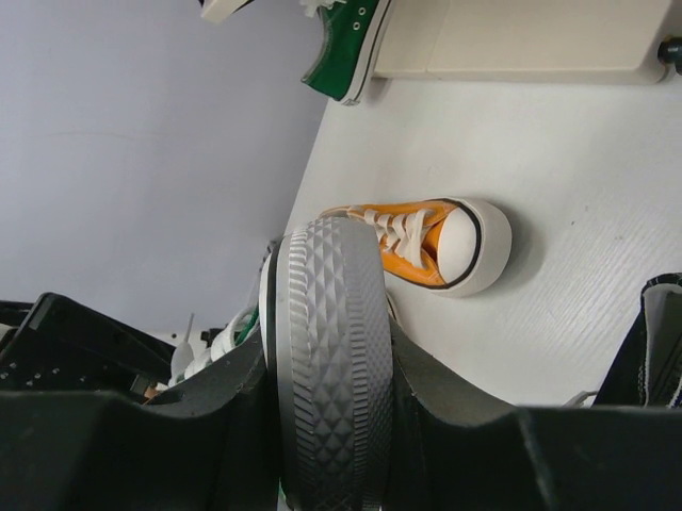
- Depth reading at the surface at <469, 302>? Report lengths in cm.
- ~36.9 centimeters.
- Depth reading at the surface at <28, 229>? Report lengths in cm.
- ~71.3 centimeters.
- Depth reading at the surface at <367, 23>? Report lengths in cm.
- ~50.9 centimeters.
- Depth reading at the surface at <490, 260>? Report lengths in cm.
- ~31.4 centimeters.
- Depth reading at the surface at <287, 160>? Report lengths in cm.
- ~81.3 centimeters.
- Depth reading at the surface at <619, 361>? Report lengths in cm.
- ~21.7 centimeters.
